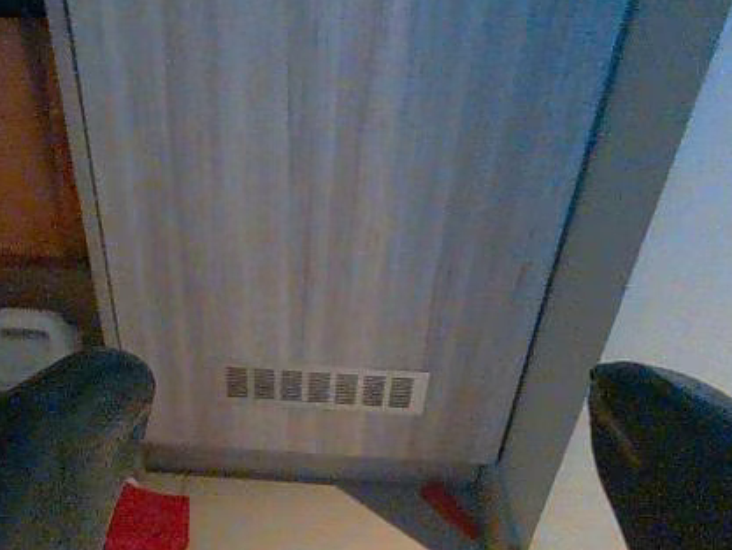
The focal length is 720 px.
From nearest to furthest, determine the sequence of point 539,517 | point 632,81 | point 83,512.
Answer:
point 83,512 → point 632,81 → point 539,517

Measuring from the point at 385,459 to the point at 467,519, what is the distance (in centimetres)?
14.4

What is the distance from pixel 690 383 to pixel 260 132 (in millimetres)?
680

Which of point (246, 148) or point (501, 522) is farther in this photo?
point (501, 522)

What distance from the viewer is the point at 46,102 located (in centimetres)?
80.2

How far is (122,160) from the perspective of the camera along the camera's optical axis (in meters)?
0.747

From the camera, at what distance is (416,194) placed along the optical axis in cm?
77.3

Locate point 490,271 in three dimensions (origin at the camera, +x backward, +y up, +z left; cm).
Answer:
(-82.4, 0.2, -14.0)

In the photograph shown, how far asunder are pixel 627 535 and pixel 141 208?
745 mm

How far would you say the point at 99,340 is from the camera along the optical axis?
0.963 m

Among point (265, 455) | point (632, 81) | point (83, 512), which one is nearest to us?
point (83, 512)

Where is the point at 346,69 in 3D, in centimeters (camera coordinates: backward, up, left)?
(-70.1, 19.6, 2.0)

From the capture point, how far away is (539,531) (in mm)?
825

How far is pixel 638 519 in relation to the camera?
9.1cm

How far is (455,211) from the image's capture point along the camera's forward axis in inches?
30.91

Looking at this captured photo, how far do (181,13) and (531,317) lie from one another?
19.94 inches

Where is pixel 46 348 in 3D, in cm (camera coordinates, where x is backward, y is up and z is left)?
(-90.1, -9.7, 42.0)

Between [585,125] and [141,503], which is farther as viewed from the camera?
[141,503]

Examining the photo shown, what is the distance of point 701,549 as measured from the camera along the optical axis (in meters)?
0.077

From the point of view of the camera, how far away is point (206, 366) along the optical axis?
2.917ft

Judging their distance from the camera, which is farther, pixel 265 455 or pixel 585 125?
pixel 265 455

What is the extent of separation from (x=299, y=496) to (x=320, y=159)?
513 millimetres

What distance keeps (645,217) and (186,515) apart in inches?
27.41
